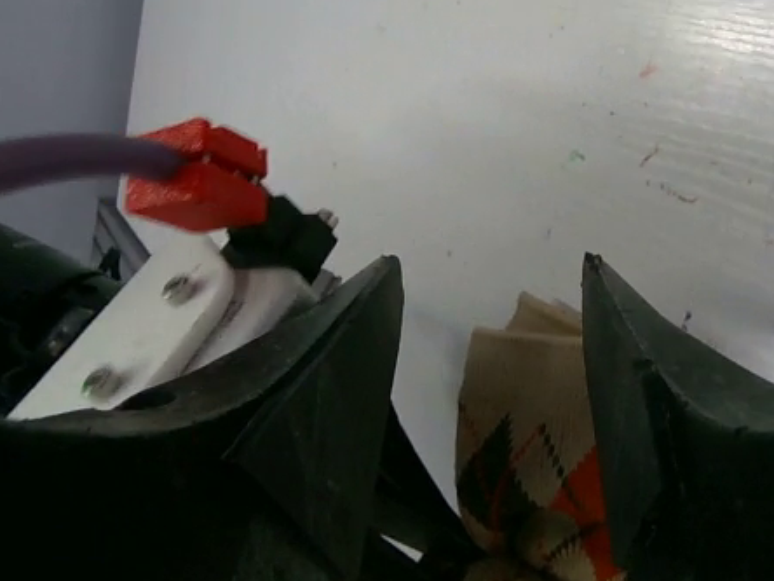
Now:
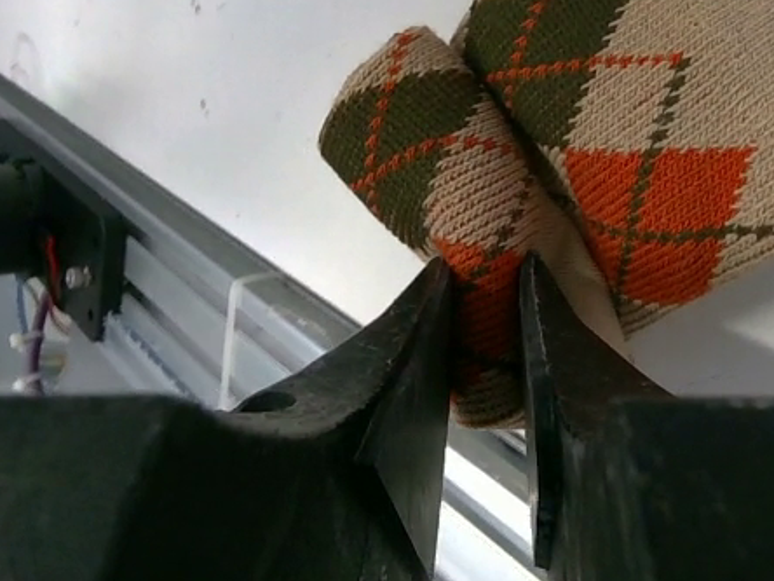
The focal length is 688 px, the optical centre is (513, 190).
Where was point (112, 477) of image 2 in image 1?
on the gripper
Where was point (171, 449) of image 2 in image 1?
on the gripper
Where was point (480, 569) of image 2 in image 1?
out of view
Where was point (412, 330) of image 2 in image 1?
on the gripper
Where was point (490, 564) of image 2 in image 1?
out of view
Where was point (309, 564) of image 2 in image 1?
on the gripper
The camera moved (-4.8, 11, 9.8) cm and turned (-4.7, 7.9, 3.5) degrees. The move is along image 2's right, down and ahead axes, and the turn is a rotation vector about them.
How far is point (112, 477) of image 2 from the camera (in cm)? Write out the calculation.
Match in image 1: it moves with the camera, so can't triangulate
Estimated depth: about 3.2 cm
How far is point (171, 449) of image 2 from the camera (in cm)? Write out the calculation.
Match in image 1: it moves with the camera, so can't triangulate
Estimated depth: about 3.5 cm
